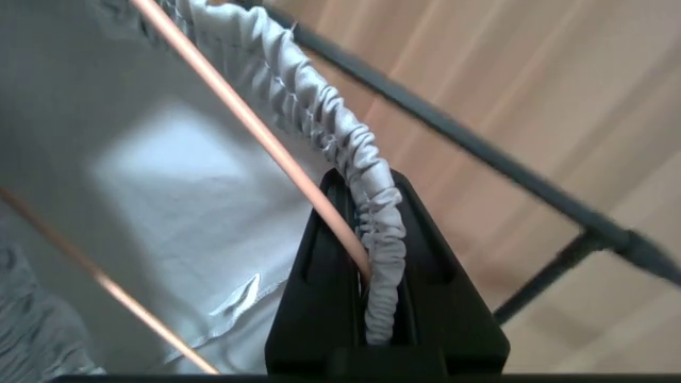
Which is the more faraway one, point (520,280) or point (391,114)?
point (520,280)
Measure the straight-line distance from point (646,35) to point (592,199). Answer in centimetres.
26.8 centimeters
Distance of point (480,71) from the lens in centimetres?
53.9 centimeters
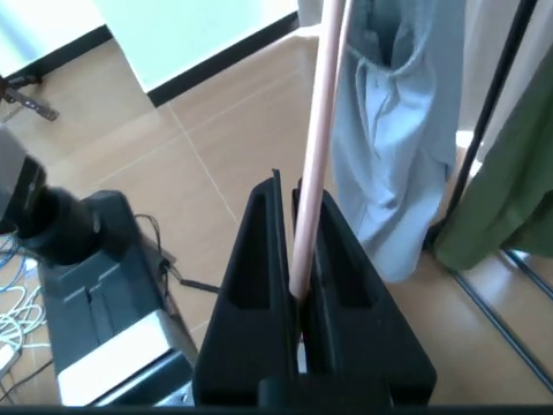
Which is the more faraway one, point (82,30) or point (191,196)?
point (82,30)
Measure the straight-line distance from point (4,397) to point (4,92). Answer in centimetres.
164.7 centimeters
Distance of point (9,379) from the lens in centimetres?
122.8 centimeters
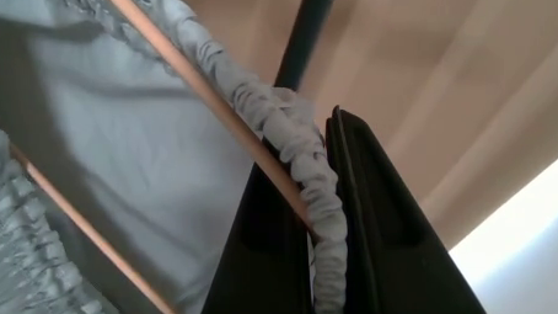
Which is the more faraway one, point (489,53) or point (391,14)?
point (489,53)
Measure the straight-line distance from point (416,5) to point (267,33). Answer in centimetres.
23.3 centimeters
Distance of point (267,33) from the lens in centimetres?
58.1 centimeters
